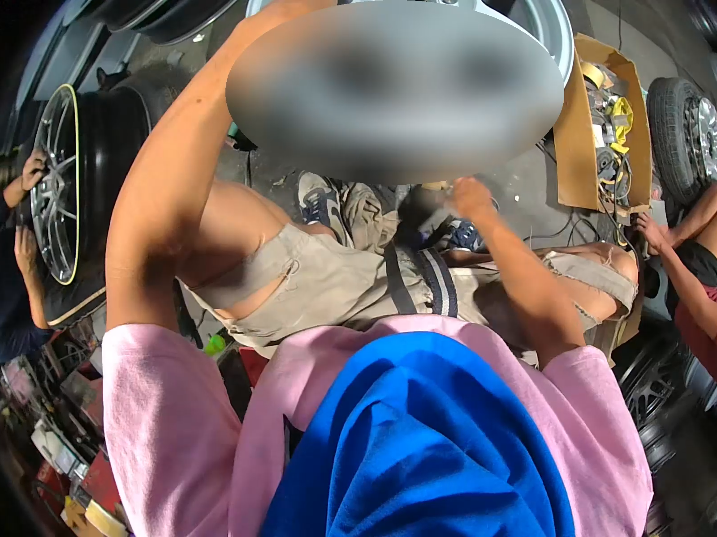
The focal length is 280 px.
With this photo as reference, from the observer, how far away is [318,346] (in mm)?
317

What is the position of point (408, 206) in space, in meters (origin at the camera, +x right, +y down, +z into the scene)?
(0.128, -0.160, 0.693)

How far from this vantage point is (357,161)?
2.079 feet

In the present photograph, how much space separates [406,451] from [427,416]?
4.4 centimetres

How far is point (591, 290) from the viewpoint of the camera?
0.302 m

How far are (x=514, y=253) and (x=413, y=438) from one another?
0.959ft

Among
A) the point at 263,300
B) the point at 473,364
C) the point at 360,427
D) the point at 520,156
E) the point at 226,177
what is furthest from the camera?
the point at 226,177

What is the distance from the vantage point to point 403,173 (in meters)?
0.636

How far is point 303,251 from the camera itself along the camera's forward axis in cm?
34.3

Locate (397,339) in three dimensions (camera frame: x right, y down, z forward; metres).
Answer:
(0.036, 0.066, 0.247)

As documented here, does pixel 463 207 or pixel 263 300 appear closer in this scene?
pixel 263 300

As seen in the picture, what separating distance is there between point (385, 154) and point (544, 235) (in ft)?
1.629

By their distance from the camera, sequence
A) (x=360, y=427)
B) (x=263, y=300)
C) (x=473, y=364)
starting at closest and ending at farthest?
1. (x=360, y=427)
2. (x=473, y=364)
3. (x=263, y=300)

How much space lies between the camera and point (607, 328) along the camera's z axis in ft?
1.900

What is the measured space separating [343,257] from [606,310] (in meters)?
0.431

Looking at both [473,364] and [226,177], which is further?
[226,177]

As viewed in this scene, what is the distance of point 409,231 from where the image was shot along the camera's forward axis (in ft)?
2.324

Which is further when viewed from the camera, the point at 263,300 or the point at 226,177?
the point at 226,177

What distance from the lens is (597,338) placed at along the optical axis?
630 mm

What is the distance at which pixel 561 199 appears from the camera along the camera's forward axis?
1.813ft

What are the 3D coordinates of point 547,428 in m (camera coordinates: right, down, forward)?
(0.154, 0.133, 0.159)

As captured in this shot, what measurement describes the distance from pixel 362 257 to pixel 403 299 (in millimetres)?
119

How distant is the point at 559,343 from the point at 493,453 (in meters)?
0.215
